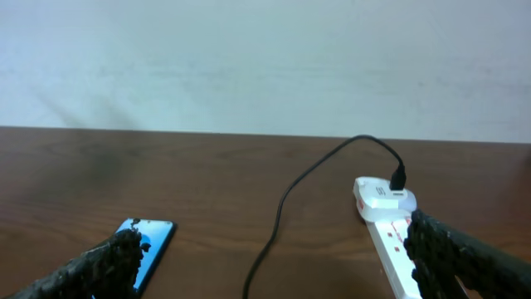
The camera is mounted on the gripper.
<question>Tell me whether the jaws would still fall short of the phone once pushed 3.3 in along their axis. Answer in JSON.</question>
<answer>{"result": true}</answer>
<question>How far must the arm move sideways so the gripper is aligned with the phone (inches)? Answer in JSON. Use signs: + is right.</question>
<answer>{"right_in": -5.4}</answer>
